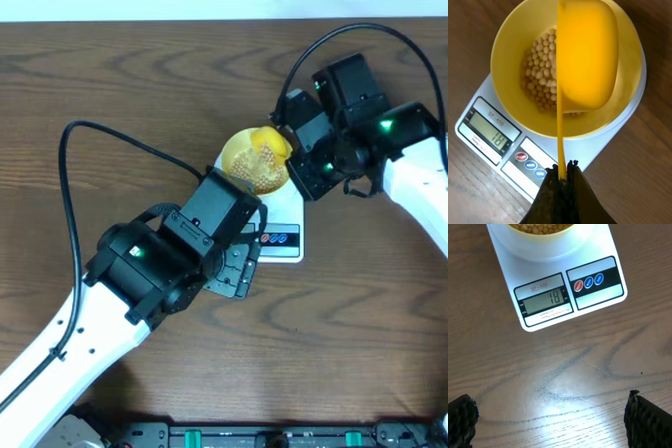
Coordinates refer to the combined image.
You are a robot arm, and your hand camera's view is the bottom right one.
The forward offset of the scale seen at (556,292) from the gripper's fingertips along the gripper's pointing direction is 19.7 centimeters.
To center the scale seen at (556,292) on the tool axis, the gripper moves 0.7 centimeters right and 0.6 centimeters up.
